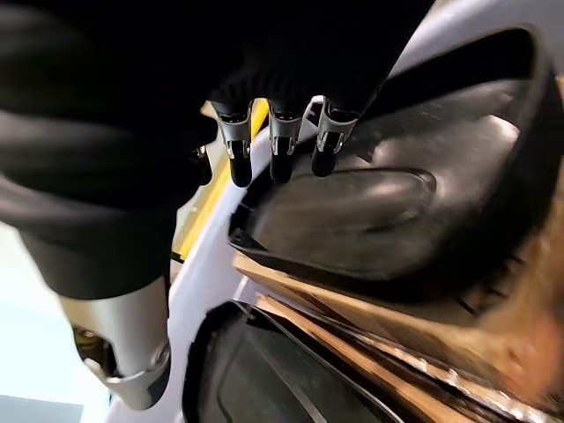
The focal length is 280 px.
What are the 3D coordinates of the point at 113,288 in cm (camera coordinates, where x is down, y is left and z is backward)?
(1.5, 3.7, -6.6)

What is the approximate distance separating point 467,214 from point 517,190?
1.7 cm

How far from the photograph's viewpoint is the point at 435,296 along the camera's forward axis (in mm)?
110

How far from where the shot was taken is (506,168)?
100 millimetres

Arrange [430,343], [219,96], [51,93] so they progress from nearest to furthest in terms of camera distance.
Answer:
1. [51,93]
2. [219,96]
3. [430,343]

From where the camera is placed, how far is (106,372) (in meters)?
0.080

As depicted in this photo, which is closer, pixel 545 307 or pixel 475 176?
pixel 545 307

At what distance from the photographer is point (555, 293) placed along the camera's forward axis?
0.096m

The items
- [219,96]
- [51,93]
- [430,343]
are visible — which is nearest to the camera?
[51,93]

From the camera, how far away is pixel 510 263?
103 millimetres

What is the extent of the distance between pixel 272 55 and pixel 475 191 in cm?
12.6

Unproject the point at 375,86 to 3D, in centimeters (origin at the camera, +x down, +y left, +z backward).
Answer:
(-4.1, -3.2, -8.2)

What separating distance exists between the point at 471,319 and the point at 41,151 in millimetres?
130

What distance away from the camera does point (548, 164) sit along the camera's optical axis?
0.342ft

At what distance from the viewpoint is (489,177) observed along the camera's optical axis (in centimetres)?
12.9

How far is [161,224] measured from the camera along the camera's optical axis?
6.3 centimetres

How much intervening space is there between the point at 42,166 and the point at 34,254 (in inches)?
0.84

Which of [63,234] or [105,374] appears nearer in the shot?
[63,234]

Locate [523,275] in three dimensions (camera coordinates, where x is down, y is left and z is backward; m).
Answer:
(0.018, -0.090, -0.097)

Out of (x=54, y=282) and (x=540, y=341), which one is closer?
(x=54, y=282)

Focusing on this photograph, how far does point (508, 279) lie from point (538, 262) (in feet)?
0.037

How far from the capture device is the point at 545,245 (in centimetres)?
9.9
